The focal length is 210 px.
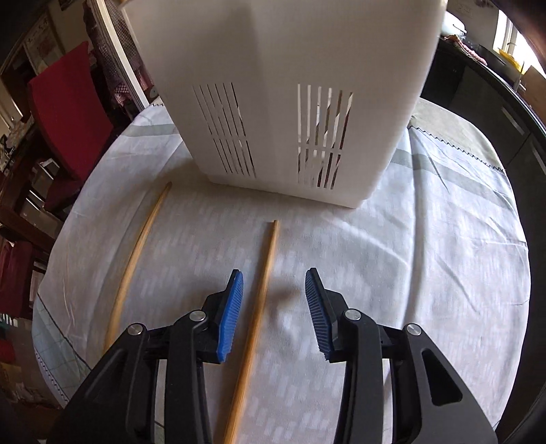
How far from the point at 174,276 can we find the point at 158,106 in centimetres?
28.1

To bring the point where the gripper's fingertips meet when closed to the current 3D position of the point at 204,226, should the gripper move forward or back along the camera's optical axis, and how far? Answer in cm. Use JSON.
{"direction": "forward", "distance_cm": 3.0}

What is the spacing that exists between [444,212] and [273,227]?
156 millimetres

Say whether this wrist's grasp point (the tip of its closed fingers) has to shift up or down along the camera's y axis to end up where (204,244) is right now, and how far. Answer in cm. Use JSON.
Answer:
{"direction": "up", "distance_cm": 2.2}

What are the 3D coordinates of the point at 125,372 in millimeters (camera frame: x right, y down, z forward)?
(-48, 48, 43)

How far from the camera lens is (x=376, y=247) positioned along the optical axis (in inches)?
5.45

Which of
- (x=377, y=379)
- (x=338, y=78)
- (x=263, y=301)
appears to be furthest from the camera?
(x=263, y=301)

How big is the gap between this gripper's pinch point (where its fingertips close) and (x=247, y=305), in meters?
0.023

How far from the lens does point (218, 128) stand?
0.111 metres

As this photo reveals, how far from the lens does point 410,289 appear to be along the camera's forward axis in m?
0.122

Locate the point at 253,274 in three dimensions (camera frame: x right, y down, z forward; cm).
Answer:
(-1.2, 3.3, 14.0)

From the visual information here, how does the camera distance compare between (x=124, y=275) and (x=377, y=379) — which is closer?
(x=377, y=379)

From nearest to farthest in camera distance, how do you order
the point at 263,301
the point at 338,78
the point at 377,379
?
1. the point at 377,379
2. the point at 338,78
3. the point at 263,301

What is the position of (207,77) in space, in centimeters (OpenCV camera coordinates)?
(-3.0, -7.0, 7.8)

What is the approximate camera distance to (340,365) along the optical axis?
10.7 centimetres

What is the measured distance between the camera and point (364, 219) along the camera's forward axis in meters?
0.149

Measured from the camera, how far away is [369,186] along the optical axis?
0.122 m

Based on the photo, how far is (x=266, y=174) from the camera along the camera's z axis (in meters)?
0.144

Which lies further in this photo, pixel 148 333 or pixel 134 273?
pixel 134 273

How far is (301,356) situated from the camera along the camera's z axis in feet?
0.370

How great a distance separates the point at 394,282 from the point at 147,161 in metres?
0.269

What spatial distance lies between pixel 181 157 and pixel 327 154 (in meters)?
0.157

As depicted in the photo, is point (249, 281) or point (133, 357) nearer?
point (133, 357)

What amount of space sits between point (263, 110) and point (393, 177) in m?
0.136

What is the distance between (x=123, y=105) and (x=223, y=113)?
4.376 feet

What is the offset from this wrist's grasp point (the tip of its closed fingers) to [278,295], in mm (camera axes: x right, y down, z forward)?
(3, 9, 3)

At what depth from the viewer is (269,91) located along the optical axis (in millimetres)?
81
